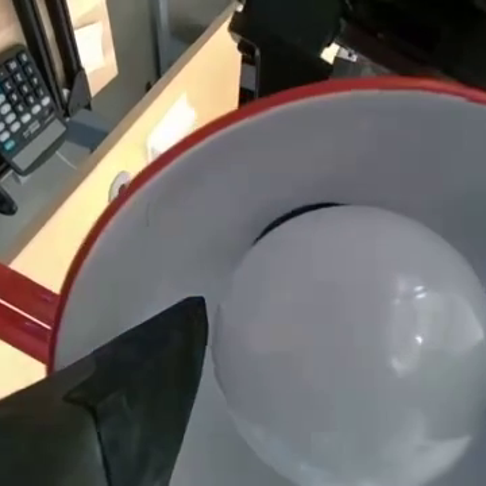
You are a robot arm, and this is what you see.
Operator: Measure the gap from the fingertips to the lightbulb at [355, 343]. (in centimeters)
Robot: 2.7 centimeters
